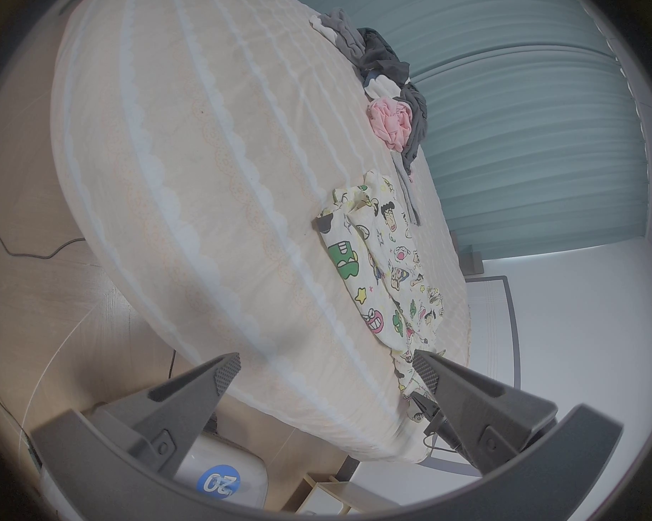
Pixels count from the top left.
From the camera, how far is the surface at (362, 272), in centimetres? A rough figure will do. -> Approx. 23 cm
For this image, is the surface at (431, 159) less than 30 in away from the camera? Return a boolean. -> False
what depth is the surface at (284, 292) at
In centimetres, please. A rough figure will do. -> Approx. 17 cm
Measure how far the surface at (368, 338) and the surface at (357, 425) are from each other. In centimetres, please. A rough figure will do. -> Approx. 16 cm
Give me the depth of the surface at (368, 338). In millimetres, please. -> Approx. 261 mm
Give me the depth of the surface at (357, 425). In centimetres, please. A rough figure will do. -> Approx. 24 cm
